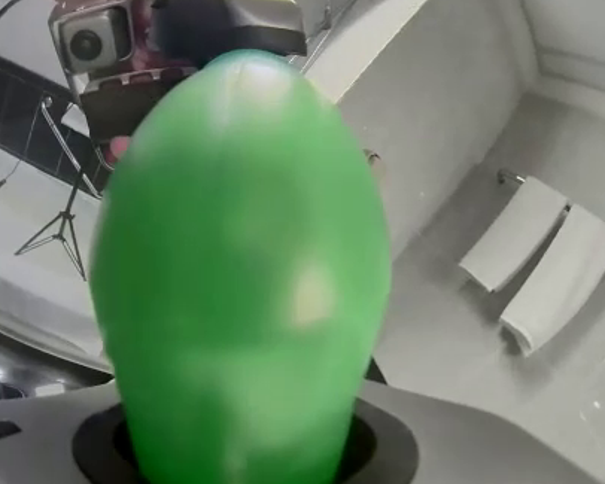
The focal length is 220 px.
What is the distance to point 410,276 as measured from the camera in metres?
0.798

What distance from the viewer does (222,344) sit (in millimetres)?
43

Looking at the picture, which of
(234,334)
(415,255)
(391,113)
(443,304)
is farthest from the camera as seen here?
(415,255)

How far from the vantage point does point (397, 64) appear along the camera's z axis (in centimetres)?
47.5

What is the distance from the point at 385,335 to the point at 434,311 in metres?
0.182

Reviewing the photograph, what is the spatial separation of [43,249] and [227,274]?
128.0 cm

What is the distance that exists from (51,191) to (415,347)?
1.851m

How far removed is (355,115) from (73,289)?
1.289 meters

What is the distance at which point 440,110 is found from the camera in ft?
1.924

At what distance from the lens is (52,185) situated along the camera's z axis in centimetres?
75.3

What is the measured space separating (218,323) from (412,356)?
80.1cm

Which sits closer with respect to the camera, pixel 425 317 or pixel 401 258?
pixel 425 317

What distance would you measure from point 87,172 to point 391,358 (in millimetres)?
1647

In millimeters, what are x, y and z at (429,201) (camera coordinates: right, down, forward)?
(451, -139, 774)

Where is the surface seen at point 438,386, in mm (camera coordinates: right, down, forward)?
(417, 406, 567)

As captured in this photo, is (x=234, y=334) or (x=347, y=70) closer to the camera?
(x=234, y=334)

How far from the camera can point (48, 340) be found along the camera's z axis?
1.964 ft

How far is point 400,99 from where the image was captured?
20.69 inches

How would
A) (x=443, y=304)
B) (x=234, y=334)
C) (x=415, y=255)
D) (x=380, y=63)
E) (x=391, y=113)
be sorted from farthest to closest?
(x=415, y=255) → (x=443, y=304) → (x=391, y=113) → (x=380, y=63) → (x=234, y=334)

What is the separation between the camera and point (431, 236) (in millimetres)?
807

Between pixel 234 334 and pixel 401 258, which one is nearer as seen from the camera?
pixel 234 334

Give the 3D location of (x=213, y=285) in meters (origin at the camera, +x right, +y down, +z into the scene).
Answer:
(-0.018, 0.009, 0.043)

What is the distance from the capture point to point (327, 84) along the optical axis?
1.862ft
